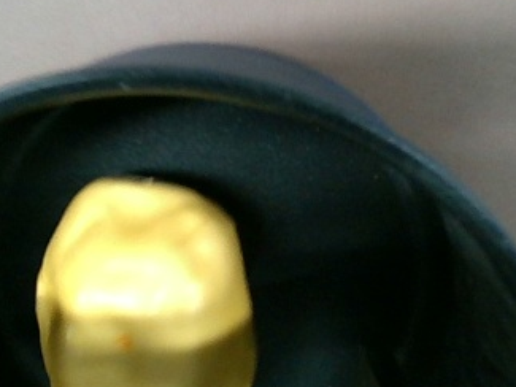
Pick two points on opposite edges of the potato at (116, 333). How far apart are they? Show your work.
Physical size ≈ 5.7 cm
Edges: (40, 343), (253, 318)
Size in pixels = √((253 − 40)² + (343 − 318)²) = 214 px
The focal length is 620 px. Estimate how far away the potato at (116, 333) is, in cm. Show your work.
Depth = focal length × physical size / size in pixels = 620 × 5.7 / 214 = 16.5 cm
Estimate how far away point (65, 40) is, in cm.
19.4
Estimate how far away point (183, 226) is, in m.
0.163
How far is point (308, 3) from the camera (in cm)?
18.6
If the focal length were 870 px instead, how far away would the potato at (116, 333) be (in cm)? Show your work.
Depth = focal length × physical size / size in pixels = 870 × 5.7 / 214 = 23.2 cm
